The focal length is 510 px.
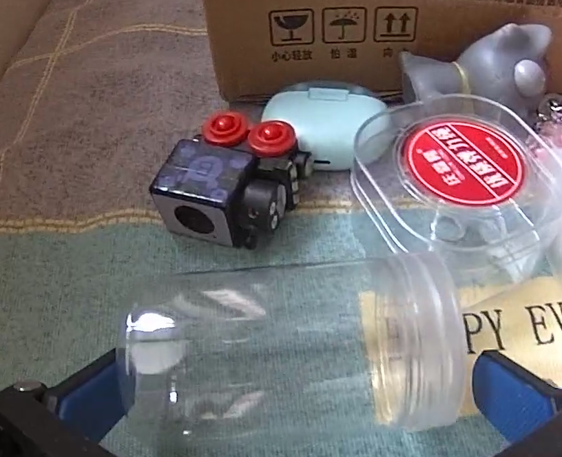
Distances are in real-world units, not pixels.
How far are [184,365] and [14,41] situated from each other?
32.3 cm

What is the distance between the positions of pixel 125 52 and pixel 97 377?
0.774ft

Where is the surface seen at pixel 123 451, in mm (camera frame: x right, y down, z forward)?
(-53, 73, 153)

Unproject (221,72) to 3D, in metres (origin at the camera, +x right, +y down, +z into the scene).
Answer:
(-0.030, -0.076, 0.242)

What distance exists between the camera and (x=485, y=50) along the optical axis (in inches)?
8.00

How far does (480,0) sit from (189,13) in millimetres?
196

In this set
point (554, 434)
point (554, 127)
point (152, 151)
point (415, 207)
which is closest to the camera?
point (554, 434)

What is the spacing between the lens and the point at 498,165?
17.0cm

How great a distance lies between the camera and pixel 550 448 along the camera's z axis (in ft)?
0.23

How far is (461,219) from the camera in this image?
157 mm

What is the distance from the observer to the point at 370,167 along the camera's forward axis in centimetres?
17.4

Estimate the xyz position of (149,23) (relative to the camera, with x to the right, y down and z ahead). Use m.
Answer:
(-0.089, -0.137, 0.316)

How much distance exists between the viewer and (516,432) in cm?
10.5

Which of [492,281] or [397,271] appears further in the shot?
[492,281]

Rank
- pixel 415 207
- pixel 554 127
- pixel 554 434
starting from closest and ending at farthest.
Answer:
pixel 554 434 < pixel 415 207 < pixel 554 127

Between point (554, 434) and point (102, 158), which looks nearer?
point (554, 434)

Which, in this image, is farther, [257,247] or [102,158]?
[102,158]

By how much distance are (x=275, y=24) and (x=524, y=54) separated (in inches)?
4.44

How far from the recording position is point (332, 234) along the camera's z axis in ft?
0.68

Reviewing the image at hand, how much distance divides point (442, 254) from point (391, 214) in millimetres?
21

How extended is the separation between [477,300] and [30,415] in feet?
0.49

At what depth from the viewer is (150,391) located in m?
0.13

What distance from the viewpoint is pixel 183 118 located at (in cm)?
25.1
